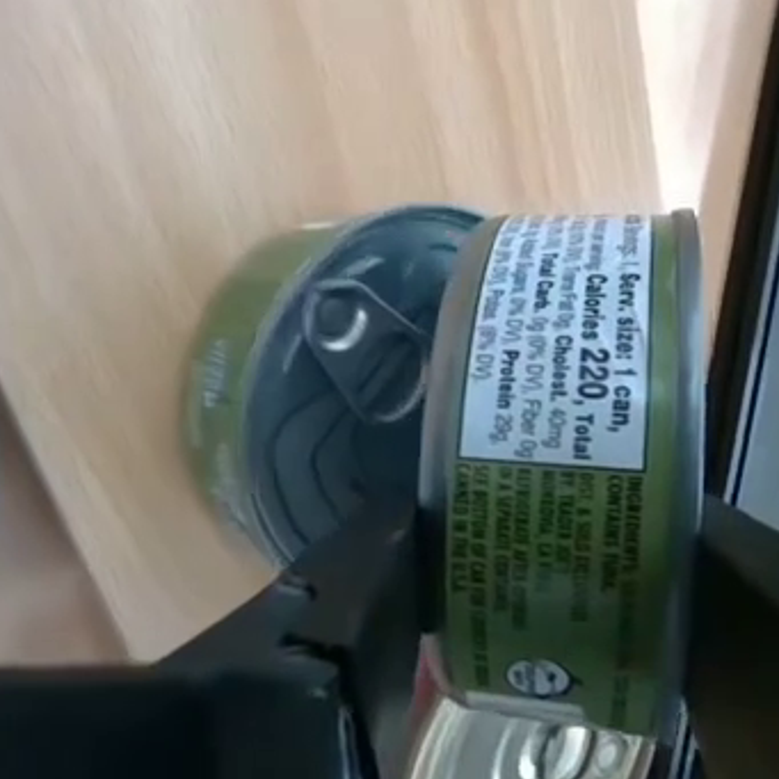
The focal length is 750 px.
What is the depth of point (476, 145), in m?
0.20
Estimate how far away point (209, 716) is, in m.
0.04
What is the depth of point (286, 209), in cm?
16.7
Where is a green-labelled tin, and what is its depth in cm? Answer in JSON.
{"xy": [560, 442], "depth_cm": 8.9}
